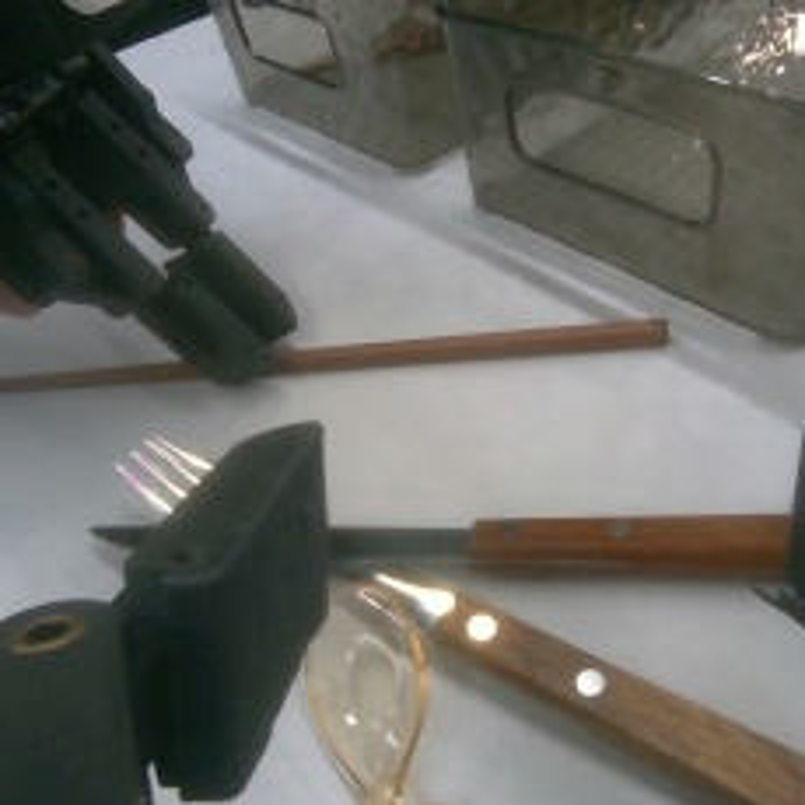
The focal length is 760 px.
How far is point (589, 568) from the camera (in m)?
0.193
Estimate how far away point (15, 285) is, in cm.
19.2
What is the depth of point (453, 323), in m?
0.264
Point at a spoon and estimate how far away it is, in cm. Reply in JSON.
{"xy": [369, 656], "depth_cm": 18.5}
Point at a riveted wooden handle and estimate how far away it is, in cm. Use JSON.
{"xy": [796, 796], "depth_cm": 14.3}
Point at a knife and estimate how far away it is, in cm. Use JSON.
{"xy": [733, 547], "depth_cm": 17.8}
